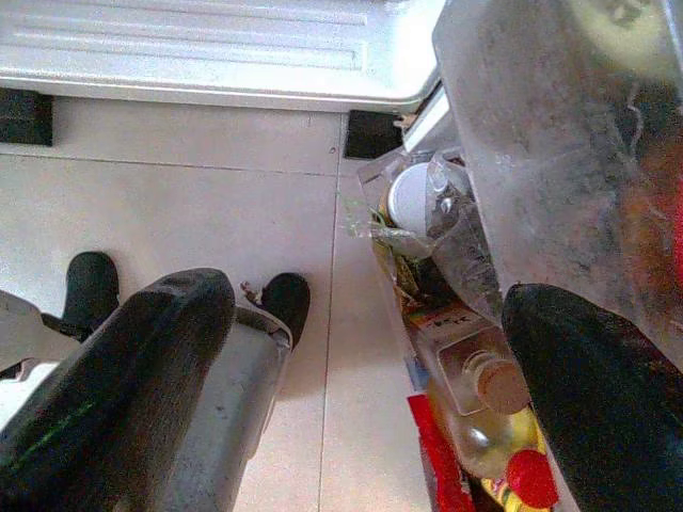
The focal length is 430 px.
Estimate how far the spot at (x=263, y=216) lies from the spot at (x=220, y=200) in the physical scene.
About 6.6 cm.

Checking: how far is the spot at (x=213, y=168) from my camera right now?
About 62.4 cm.

The spot at (x=634, y=307) — depth?
About 11.4 cm.

Depth estimate for the spot at (x=263, y=216), please.
About 63.3 cm.

Give me the range from the camera to the spot at (x=300, y=192).
About 63.1 cm.

